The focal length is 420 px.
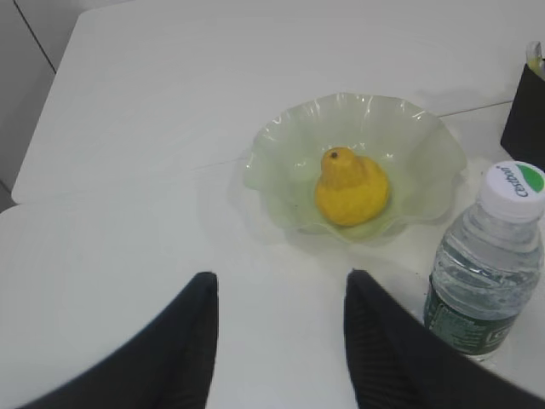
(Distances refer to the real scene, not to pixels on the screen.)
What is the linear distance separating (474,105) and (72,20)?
83.3cm

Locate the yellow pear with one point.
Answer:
(351,187)

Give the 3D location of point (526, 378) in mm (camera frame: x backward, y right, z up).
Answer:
(-319, 192, -142)

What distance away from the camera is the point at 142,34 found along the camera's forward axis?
820 mm

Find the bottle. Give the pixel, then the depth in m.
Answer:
(487, 256), 0.248 m

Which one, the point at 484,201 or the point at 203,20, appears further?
the point at 203,20

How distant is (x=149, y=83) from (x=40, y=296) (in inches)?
15.27

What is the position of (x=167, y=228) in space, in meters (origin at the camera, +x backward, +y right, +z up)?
(-0.468, -0.118, -0.042)

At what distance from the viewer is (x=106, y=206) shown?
504 mm

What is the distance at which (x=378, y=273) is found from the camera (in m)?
0.40

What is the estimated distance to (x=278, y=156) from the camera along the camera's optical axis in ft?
1.59

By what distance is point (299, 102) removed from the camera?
600mm

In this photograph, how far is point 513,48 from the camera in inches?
24.38

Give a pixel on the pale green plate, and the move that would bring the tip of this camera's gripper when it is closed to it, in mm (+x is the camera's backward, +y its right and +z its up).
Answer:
[426,149], offset (-332, 163, 76)

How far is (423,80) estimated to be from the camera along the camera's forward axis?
0.60 metres

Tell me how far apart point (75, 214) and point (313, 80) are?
1.242 ft

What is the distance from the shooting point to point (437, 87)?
0.58 m

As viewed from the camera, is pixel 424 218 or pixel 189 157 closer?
pixel 424 218

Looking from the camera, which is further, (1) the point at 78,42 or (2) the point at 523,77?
(1) the point at 78,42

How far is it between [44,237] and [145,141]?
17.9cm
